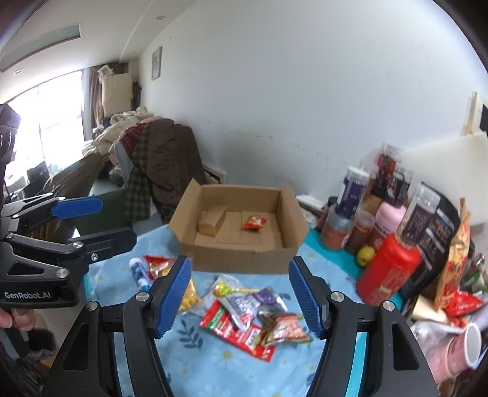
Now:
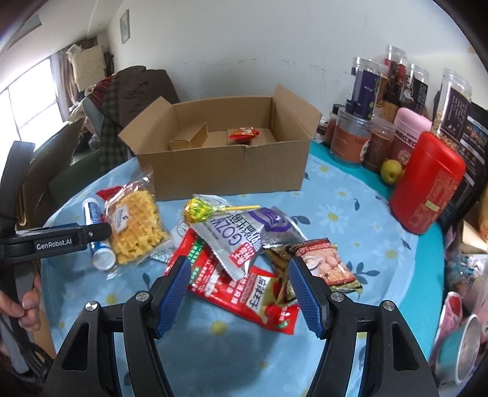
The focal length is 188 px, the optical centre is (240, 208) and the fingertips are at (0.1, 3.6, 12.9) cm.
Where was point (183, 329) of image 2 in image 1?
[207, 354]
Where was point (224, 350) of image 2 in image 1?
[230, 368]
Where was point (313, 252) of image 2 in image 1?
[284, 320]
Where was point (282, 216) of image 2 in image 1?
[272, 296]
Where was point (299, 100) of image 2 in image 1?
[298, 209]
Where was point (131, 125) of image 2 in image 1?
[175, 215]
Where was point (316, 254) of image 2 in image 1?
[286, 322]
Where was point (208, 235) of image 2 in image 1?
[228, 305]
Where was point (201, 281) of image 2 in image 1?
[222, 329]
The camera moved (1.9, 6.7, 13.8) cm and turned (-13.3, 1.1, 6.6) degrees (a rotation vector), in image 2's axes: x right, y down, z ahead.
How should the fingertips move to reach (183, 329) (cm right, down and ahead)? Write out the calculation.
Match in image 1: (207, 354)
Lens distortion: too large to triangulate
Depth by eye ≈ 14.6 cm
Right of the camera ≈ -5.4 cm
Down from the camera ≈ 11.5 cm
From the fingertips = (right, down, depth) - fingertips = (-5.4, 11.5, 14.6) - (0.1, 3.6, 12.9) = (-5.5, 7.9, 1.7) cm
Is that point where the fingertips would close? no
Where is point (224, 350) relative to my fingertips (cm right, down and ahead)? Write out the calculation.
Match in image 1: (230, 368)
Lens distortion: too large to triangulate
Depth by eye ≈ 13.4 cm
Right of the camera ≈ -1.4 cm
Down from the camera ≈ 12.8 cm
From the fingertips = (right, down, depth) - fingertips = (-1.4, 12.8, 13.4) - (0.1, 3.6, 12.9) = (-1.5, 9.2, 0.5) cm
Is that point where the fingertips would close? no
